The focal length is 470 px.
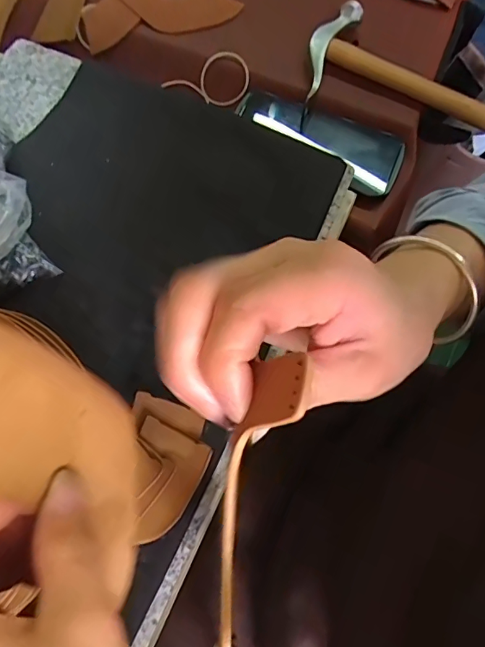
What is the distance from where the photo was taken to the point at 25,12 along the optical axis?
1.616 feet

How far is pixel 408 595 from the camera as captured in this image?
0.249 m

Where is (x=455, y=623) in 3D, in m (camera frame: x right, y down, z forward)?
(0.099, 0.139, 0.218)

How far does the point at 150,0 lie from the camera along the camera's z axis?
0.502m

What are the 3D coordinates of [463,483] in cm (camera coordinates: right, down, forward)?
(11.8, 8.5, 25.2)

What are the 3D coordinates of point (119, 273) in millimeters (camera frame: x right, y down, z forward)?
(-81, -33, 312)

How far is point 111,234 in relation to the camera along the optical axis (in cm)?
32.0

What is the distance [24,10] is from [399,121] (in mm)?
404

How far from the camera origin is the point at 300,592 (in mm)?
321

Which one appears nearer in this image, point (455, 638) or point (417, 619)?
point (455, 638)

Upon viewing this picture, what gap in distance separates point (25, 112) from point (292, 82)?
25.4 cm

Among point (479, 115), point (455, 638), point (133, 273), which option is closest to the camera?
point (455, 638)

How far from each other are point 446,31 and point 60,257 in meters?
0.492

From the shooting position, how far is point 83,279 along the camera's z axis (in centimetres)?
30.8

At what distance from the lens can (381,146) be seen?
452 mm

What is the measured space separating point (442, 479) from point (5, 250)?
0.292 meters

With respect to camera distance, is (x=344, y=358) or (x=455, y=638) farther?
(x=455, y=638)

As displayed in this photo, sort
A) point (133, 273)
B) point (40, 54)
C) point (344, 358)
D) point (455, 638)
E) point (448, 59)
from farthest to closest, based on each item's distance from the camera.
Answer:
point (448, 59)
point (40, 54)
point (133, 273)
point (455, 638)
point (344, 358)

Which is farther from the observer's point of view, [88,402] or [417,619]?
[417,619]

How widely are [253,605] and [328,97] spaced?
0.465 meters

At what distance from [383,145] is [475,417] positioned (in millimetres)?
294

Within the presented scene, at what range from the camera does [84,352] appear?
0.286m

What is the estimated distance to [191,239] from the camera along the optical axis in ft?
1.056
